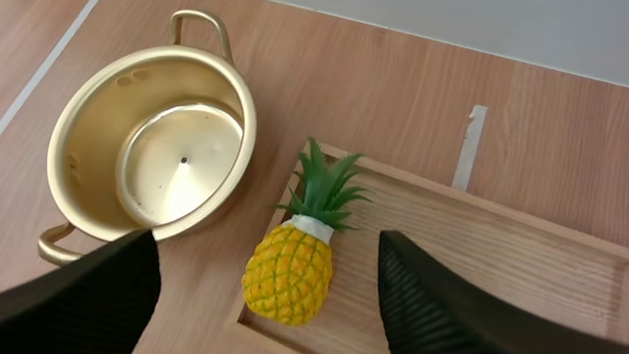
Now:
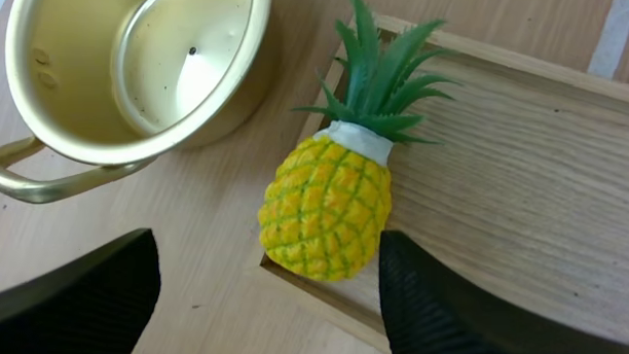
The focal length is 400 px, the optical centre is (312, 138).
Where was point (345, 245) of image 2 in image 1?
[304, 296]
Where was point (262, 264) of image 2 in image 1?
[239, 321]
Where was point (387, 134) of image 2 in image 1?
[330, 223]
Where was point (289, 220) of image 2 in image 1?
[267, 280]
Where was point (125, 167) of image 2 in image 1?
hidden
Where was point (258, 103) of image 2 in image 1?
[235, 201]
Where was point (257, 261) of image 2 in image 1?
[235, 319]
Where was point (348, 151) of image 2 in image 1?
[306, 234]
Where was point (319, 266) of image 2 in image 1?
[286, 311]
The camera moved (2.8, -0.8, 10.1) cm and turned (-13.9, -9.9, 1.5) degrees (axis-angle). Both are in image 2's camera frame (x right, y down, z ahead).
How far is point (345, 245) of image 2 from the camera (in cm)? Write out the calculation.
Match in image 1: (304, 296)
Lens distortion: small
Without the rotation = (304, 296) rotated by (13.9, 9.9, -1.5) degrees = (375, 192)
Shift in y = 192 − 245 = -53 px
Pixels from centre = 192 − 138 = 54 px
Depth = (focal length × move down − pixels from centre × move ahead) ÷ shift = (400 × (-0.8) − 54 × 10.1) ÷ (-53) = (-320 − 545.4) ÷ (-53) = -865.4 ÷ (-53) = 16.3 cm
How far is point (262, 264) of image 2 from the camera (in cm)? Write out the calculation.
Match in image 1: (239, 321)
Lens distortion: small
Without the rotation = (239, 321) rotated by (13.9, 9.9, -1.5) degrees = (315, 212)
Shift in x = 315 − 262 = 53 px
Pixels from centre = 315 − 312 = 3 px
Depth = (focal length × move right − pixels from centre × move ahead) ÷ shift = (400 × 2.8 − 3 × 10.1) ÷ 53 = (1120 − 30.3) ÷ 53 = 1089.7 ÷ 53 = 20.6 cm
